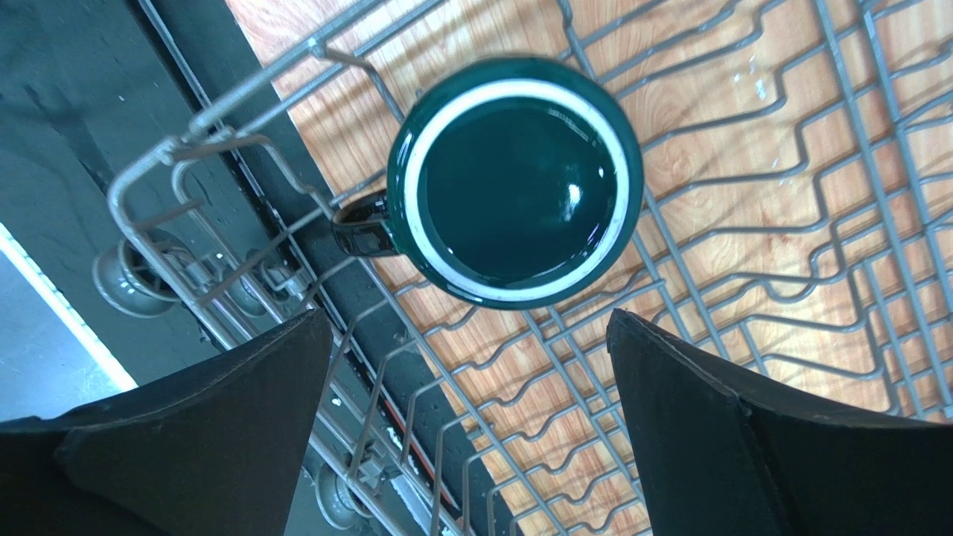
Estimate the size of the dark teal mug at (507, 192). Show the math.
Actual size ≈ 7.9 cm
Opposite edges: (440, 289), (588, 77)
Apparent size = sqrt((588 - 440)^2 + (289 - 77)^2) = 259 px
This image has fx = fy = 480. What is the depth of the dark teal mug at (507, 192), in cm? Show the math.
Distance = focal length * actual size / apparent size = 480 * 7.9 / 259 = 14.6 cm
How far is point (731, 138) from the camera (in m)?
0.237
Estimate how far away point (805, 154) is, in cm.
24.0
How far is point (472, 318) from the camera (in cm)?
27.0
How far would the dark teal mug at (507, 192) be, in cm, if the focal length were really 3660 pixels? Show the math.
Distance = focal length * actual size / apparent size = 3660 * 7.9 / 259 = 111.6 cm
